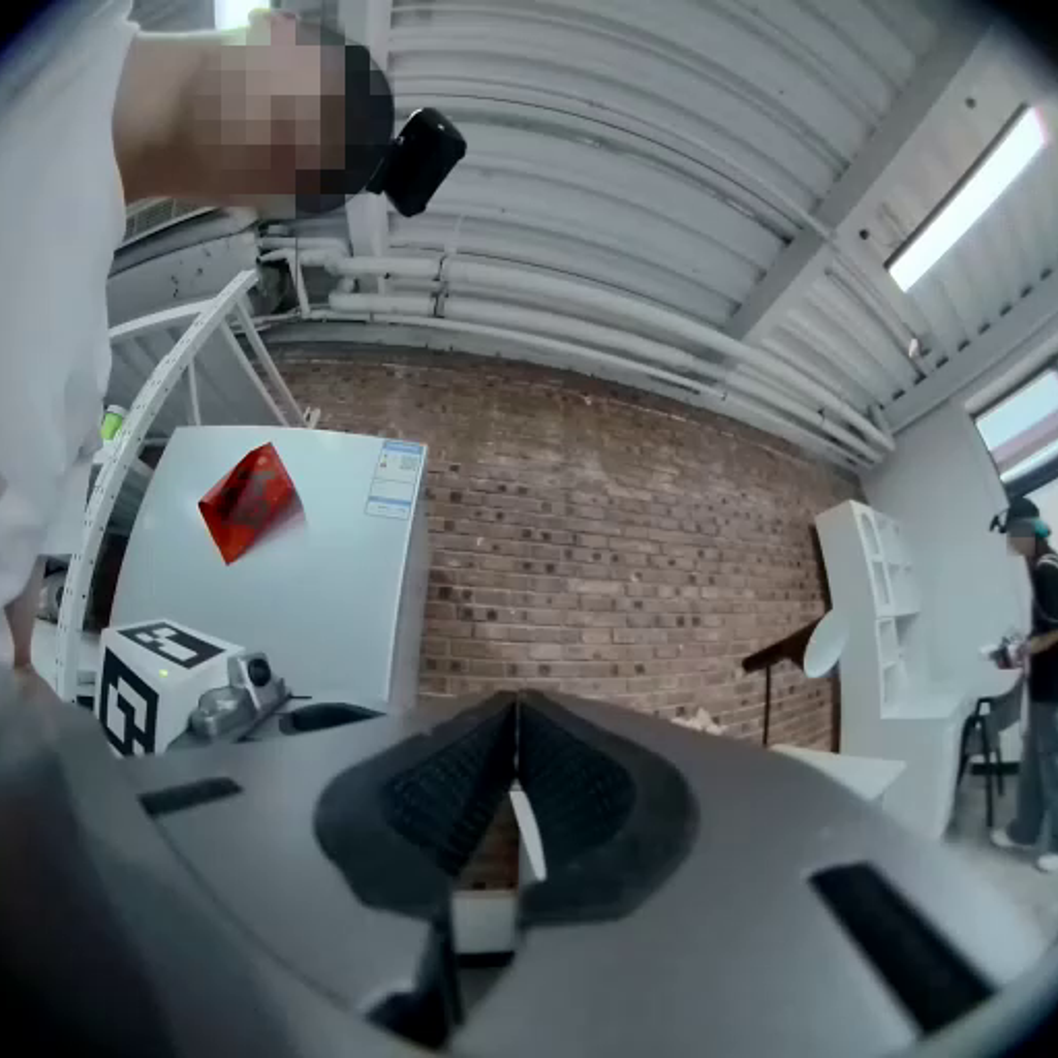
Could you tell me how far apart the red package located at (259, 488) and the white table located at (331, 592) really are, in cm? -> about 19.7 cm
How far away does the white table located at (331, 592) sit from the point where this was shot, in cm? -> about 37.7 cm
